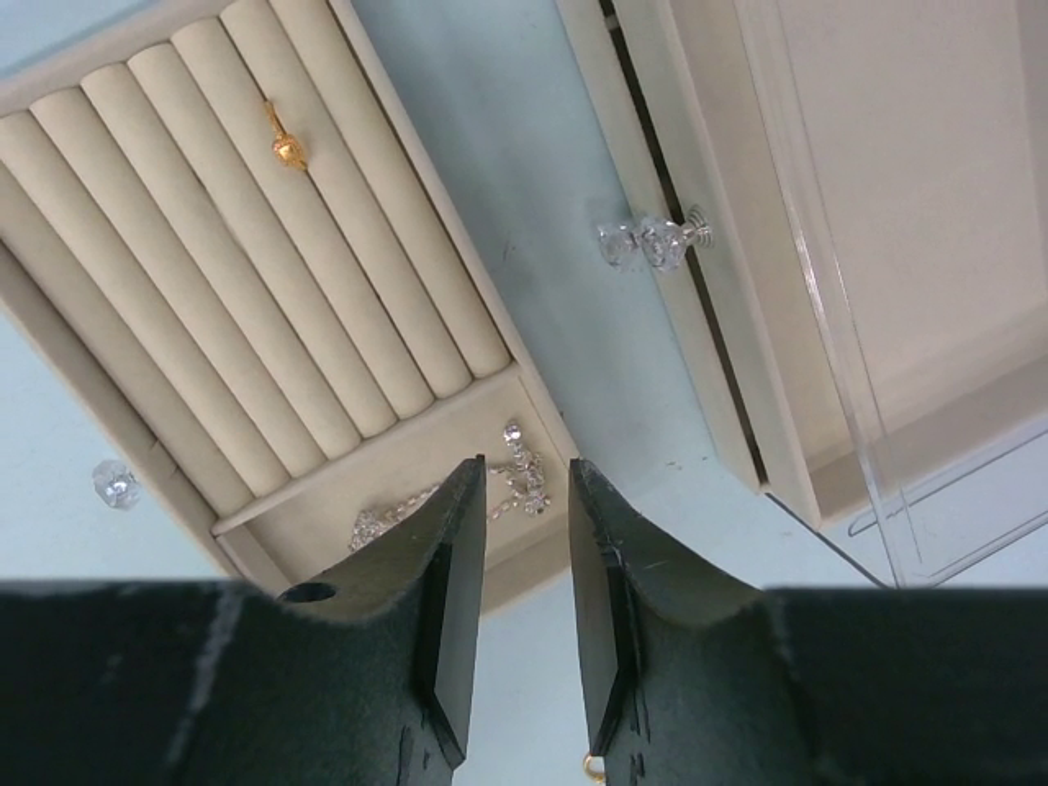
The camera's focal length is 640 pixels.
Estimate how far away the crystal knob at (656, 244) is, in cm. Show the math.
Physical span ~ 1.6 cm
Edge pixels: (651, 217), (661, 270)
Span in the image = sqrt((661 - 651)**2 + (270 - 217)**2) = 54 px
Depth = focal length * physical span / span in the image = 640 * 1.6 / 54 = 19.0 cm
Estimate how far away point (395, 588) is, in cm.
7.5
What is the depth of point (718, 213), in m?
0.186
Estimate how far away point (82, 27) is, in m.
0.191
